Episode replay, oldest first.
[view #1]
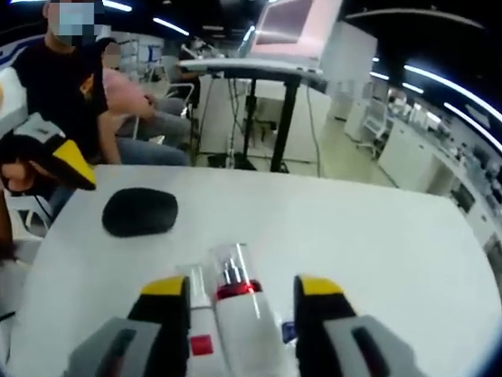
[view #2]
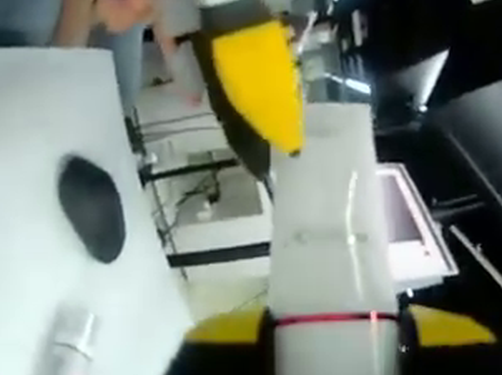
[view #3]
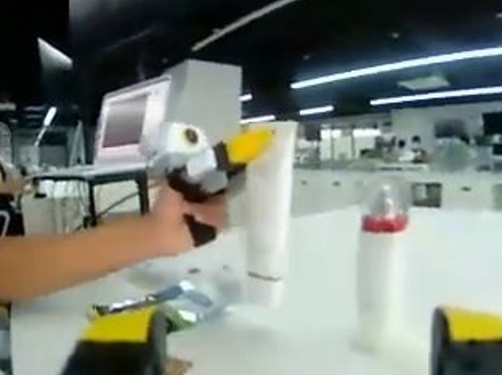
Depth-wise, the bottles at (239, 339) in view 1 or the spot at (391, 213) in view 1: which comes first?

It's the bottles at (239, 339) in view 1.

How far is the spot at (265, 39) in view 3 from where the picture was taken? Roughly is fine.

I'd estimate 4388 mm.

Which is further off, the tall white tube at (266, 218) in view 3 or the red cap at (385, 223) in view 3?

The tall white tube is more distant.

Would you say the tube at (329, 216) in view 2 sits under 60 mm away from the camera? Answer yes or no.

No

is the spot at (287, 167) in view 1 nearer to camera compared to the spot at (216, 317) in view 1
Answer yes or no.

No

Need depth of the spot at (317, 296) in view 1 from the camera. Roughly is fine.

It's roughly 79 mm from the lens.

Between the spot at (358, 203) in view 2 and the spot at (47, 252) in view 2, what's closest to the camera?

The spot at (358, 203) in view 2 is nearer the lens.

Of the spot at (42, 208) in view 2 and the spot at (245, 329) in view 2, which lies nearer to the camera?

the spot at (245, 329) in view 2

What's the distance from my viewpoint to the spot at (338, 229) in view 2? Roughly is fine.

About 126 mm from the camera.

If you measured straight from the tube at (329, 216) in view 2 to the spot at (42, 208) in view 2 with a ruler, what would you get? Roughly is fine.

Roughly 236 mm in a straight line.

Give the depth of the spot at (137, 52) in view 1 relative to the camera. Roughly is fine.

3214 mm from the camera.

